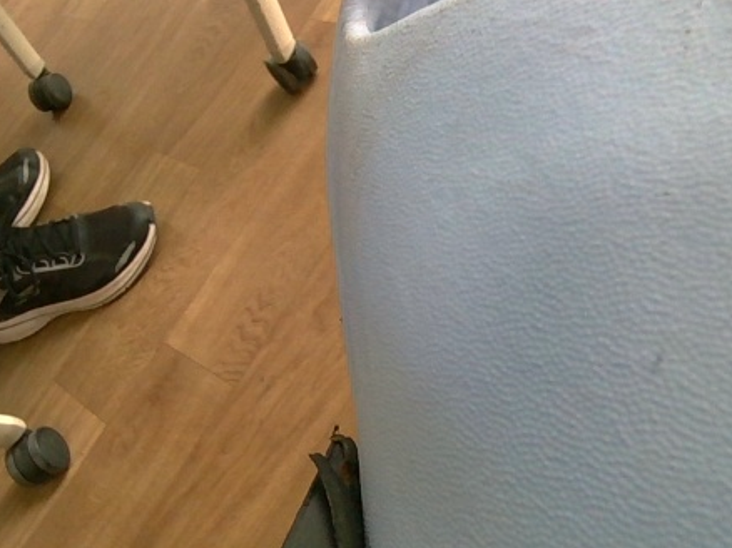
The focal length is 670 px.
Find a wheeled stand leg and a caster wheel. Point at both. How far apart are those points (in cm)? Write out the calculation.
Wheeled stand leg: pixel (35, 453), depth: about 68.8 cm
Caster wheel: pixel (296, 72), depth: about 75.2 cm
Offset in the image plane: about 49.6 cm
Depth offset = 75.2 - 68.8 = 6.4 cm
Straight-line distance = sqrt(offset in the image plane^2 + depth offset^2) = sqrt(49.6^2 + 6.4^2) = 50.0 cm
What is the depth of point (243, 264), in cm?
71.3
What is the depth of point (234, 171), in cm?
77.9
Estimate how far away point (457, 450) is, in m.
0.065
